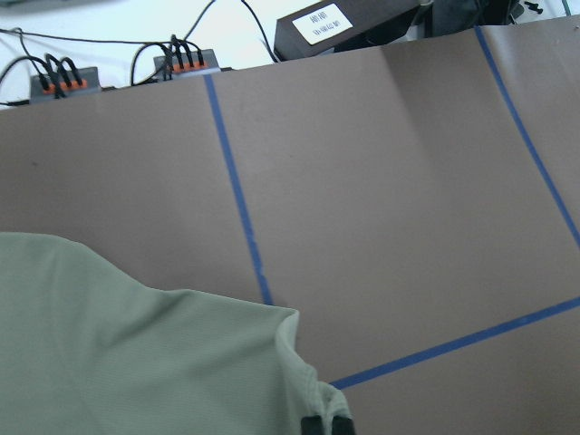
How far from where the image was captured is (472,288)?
1.607 feet

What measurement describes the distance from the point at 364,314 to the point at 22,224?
0.38m

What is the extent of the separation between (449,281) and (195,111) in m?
0.37

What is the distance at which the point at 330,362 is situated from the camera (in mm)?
443

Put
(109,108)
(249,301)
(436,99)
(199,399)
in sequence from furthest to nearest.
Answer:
(436,99), (109,108), (249,301), (199,399)

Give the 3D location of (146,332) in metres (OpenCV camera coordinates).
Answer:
(-0.149, 0.119, 0.430)

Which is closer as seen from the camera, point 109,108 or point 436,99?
point 109,108

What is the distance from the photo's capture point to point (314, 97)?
547 millimetres

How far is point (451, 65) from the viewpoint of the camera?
593 millimetres

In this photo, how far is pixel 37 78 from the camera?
58.9cm

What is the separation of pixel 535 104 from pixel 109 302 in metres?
0.61

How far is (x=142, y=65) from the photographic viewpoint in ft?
2.12

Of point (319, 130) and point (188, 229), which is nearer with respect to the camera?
point (188, 229)

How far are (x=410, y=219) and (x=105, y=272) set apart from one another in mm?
351

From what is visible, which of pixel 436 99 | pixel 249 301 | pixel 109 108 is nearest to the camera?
pixel 249 301

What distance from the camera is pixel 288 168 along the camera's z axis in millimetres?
510

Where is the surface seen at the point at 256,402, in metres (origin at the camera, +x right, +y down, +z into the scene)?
(-0.034, 0.188, 0.421)

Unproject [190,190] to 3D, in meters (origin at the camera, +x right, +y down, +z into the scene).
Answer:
(-0.116, -0.029, 0.485)

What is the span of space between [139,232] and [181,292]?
83mm

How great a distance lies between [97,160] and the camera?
48.3cm

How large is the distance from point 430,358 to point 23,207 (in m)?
0.47

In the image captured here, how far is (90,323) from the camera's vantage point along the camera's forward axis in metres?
0.42
